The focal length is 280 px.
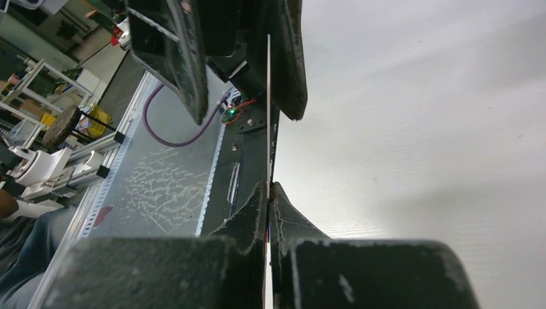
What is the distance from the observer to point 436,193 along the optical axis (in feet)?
0.91

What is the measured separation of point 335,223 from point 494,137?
18.3 centimetres

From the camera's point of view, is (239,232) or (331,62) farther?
(331,62)

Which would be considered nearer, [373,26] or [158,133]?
[373,26]

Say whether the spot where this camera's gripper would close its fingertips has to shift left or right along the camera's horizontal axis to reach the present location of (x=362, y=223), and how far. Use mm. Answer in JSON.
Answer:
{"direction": "right", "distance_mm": 100}

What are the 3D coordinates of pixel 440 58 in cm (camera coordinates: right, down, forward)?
(21.6, -12.4, 35.4)

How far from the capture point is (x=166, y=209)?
0.50m

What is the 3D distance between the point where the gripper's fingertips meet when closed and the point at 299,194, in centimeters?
22.1

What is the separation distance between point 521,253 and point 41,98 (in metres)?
4.82

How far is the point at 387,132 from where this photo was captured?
0.34 metres

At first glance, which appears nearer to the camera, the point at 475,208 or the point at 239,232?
the point at 239,232

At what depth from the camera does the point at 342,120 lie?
0.39 m

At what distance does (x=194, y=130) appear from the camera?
1.916 feet

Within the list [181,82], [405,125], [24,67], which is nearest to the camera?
[181,82]

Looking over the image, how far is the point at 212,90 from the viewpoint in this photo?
0.63 metres

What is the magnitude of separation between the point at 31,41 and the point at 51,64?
0.37 meters

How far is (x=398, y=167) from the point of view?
1.022ft

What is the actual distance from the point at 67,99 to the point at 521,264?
4.94 meters

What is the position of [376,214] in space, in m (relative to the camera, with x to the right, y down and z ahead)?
(0.112, 0.063, 0.298)

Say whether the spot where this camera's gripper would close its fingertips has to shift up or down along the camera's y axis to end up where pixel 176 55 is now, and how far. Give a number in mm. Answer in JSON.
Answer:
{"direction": "up", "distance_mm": 61}

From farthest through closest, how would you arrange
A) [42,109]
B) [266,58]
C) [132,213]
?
[42,109], [132,213], [266,58]

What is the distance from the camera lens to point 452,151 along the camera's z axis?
0.949 feet

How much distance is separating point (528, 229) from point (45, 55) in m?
5.49

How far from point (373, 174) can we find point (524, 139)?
0.14 m

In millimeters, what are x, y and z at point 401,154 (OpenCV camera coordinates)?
(148, -1, 317)

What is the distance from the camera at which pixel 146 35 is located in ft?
0.47

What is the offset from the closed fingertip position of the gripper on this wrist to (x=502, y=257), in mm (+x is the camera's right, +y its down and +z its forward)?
(191, 66, 76)
